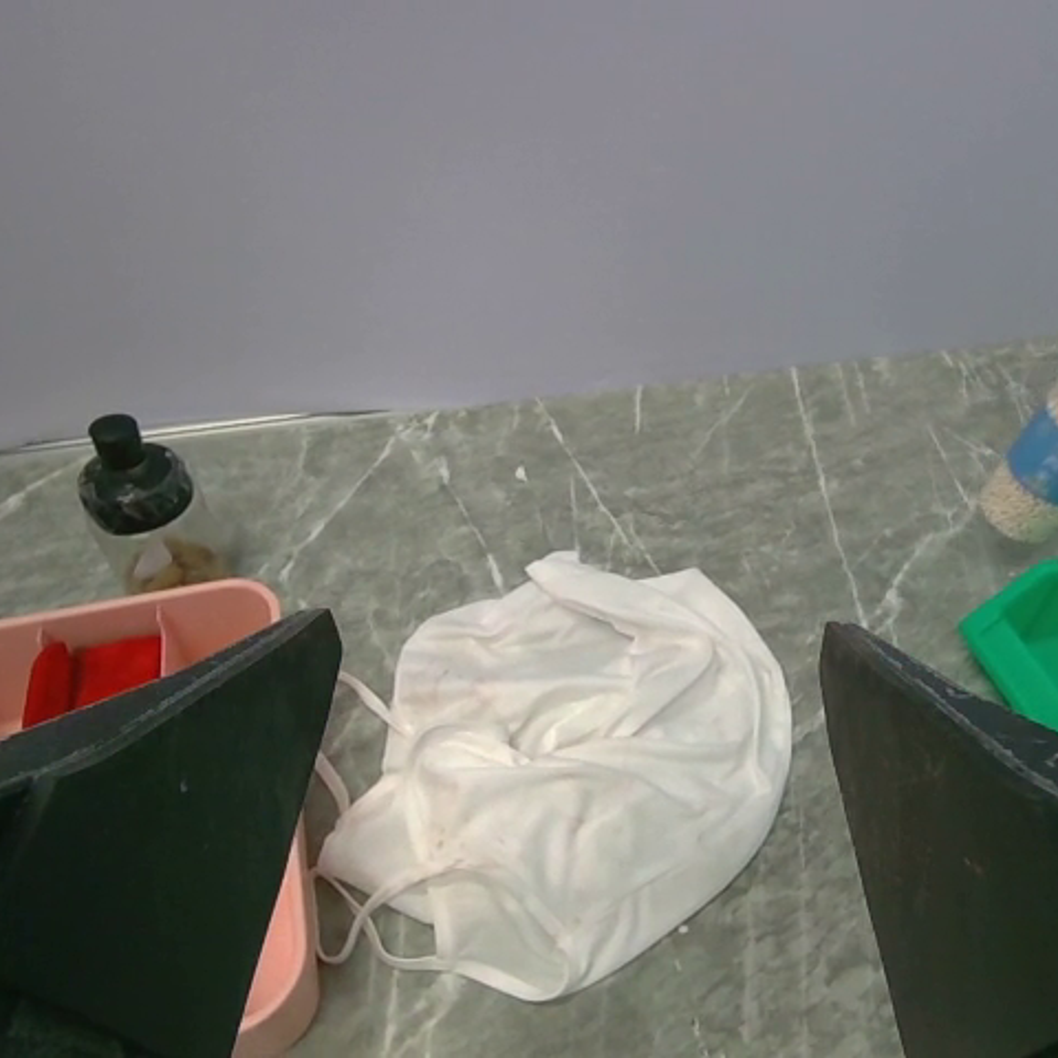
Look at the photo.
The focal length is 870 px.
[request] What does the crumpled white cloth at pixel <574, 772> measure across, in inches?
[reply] roughly 10.9 inches
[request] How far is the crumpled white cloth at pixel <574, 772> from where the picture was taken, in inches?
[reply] roughly 18.7 inches
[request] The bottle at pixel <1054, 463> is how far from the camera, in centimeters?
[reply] roughly 53.7 centimeters
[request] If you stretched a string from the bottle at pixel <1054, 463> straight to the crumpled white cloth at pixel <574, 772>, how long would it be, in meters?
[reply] roughly 0.351 meters
